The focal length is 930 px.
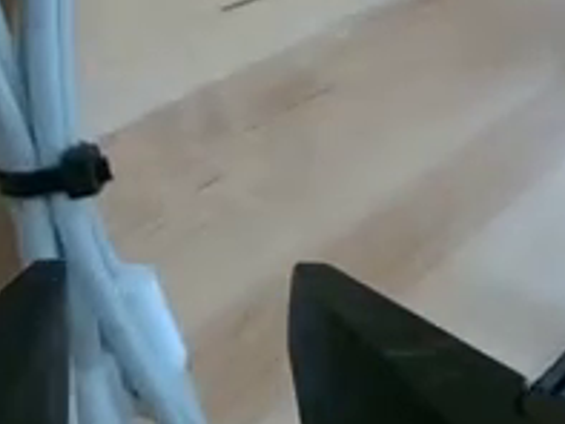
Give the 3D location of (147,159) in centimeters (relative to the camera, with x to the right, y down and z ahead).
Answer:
(-2.3, -0.9, 15.5)

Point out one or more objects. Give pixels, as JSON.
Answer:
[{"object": "white cable", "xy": [38, 161]}]

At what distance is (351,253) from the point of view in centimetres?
21.1

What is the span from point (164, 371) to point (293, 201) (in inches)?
2.47

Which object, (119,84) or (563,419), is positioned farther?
(119,84)

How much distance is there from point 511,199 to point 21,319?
20.1 cm

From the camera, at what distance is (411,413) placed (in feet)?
0.259

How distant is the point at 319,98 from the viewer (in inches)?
7.40

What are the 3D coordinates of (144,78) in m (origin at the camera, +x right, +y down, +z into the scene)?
(-0.023, -0.022, 0.150)

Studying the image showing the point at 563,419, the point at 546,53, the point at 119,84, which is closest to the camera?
the point at 563,419

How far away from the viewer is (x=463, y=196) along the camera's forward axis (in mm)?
245

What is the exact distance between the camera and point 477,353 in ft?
0.282

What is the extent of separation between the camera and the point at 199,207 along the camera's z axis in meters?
0.167

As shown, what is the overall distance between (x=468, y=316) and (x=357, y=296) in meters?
0.171

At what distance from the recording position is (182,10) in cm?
15.3

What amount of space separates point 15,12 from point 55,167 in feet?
0.074

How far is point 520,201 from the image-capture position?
0.892ft

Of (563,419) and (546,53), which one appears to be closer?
(563,419)
